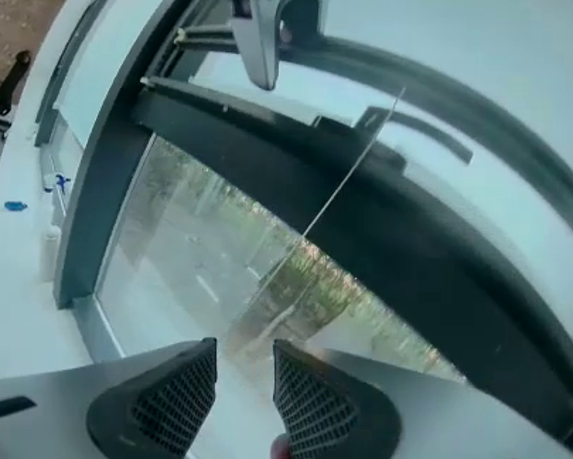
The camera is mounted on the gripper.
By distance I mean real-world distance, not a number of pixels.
Point (208, 213) and point (153, 190) are 184 mm apart.
In this image, the depth of point (153, 190) is roughly 430 mm.
distance from point (111, 264) to point (269, 319) is roughly 509 mm
The distance between the camera and point (269, 319) comes out to 327 mm.
The distance of point (398, 315) from point (191, 302) is about 371 mm.
